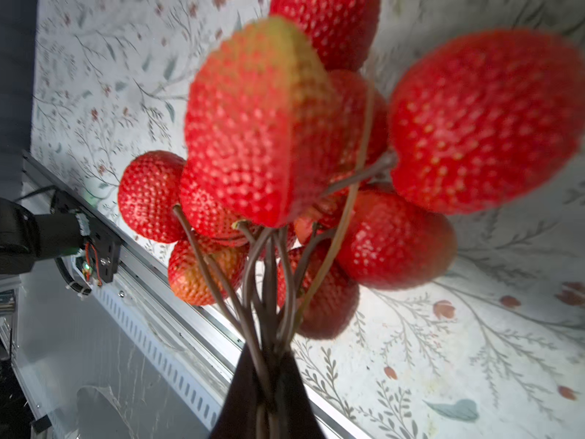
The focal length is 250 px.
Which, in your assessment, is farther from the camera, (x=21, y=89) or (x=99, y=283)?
(x=21, y=89)

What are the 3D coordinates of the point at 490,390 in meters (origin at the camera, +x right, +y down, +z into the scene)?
(0.116, 0.094, 0.160)

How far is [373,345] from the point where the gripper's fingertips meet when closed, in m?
0.121

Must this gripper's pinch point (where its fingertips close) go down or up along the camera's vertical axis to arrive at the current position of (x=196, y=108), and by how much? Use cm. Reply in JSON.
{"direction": "up", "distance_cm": 7.4}

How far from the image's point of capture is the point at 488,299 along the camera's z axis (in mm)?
157

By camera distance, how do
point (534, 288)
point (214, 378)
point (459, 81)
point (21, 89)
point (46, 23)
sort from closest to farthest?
point (459, 81)
point (534, 288)
point (214, 378)
point (46, 23)
point (21, 89)

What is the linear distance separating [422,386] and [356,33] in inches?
7.79

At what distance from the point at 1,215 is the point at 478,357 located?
18.80 inches

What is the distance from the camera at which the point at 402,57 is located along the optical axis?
165 millimetres

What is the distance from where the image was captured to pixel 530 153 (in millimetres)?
66

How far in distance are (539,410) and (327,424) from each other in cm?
13.5

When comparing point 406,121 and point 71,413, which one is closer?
point 406,121

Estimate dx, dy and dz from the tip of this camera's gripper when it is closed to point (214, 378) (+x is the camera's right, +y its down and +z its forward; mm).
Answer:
(-74, 111, 165)

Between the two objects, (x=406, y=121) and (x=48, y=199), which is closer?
(x=406, y=121)

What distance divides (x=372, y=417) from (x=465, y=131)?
0.203 m

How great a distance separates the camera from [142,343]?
0.316m

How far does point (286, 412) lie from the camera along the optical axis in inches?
2.49

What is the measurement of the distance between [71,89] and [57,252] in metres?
0.246

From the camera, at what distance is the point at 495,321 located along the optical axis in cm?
15.7

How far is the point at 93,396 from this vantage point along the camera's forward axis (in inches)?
15.53

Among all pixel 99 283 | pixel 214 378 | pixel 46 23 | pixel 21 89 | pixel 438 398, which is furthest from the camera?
pixel 21 89

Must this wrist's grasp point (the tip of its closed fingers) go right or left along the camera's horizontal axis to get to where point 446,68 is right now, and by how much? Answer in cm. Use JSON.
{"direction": "right", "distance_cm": 5.2}

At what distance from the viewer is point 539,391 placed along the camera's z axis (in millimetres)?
151

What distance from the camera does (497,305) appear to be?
155mm

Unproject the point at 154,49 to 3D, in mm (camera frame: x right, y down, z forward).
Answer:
(-161, -184, 267)

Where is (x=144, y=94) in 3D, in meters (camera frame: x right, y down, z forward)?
(-0.181, -0.143, 0.280)

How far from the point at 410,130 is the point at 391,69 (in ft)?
0.396
